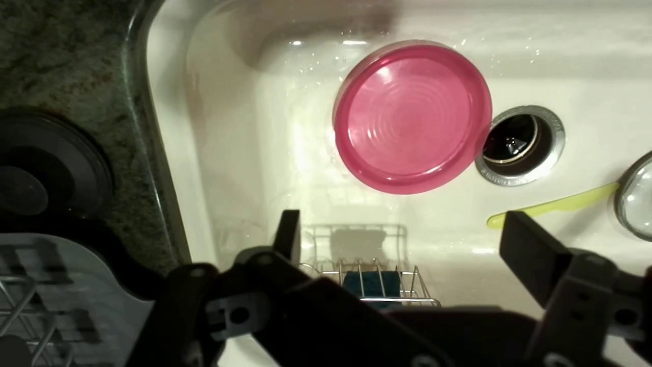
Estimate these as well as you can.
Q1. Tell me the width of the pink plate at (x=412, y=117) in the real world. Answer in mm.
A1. 184mm

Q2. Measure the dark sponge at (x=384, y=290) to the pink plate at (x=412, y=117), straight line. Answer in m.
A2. 0.208m

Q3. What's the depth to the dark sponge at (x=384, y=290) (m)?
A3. 0.427m

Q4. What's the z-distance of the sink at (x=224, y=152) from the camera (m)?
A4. 0.348m

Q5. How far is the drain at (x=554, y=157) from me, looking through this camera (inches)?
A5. 19.1in

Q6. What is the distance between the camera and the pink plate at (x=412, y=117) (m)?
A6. 0.455m

